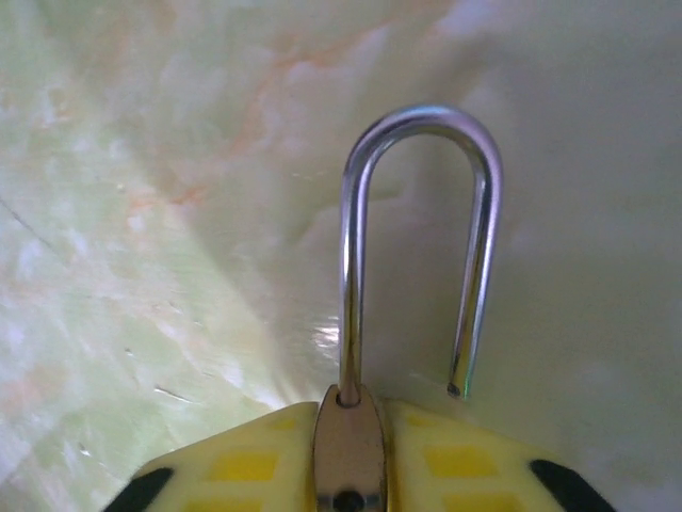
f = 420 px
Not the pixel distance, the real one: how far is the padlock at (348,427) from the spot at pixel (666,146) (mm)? 68 millimeters.
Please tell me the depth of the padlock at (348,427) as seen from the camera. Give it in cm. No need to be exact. 8 centimeters.
